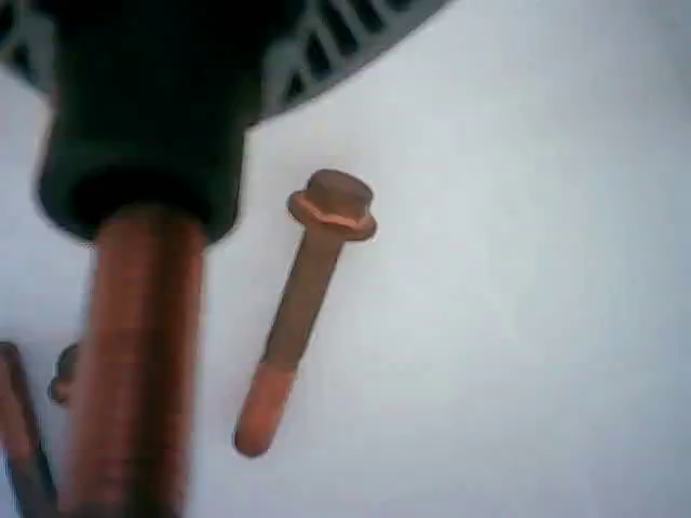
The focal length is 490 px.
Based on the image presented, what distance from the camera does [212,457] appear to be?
22.0 centimetres

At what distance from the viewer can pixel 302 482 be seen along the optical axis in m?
0.22

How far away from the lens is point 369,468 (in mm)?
225

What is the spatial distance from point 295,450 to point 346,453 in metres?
0.02

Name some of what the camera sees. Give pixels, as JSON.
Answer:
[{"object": "black cylindrical sleeve", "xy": [139, 135]}]

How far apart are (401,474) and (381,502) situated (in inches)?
0.59

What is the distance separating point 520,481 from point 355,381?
0.293 feet

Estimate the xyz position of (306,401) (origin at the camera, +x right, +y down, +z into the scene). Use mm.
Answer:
(-25, 68, 233)

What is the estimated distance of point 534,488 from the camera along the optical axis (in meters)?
0.23

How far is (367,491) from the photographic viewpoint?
221 mm

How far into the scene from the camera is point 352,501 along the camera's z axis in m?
0.22

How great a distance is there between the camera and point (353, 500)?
8.60 inches

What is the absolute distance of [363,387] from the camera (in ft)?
0.79

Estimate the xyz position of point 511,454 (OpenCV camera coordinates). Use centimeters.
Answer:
(7.3, 9.3, 23.3)
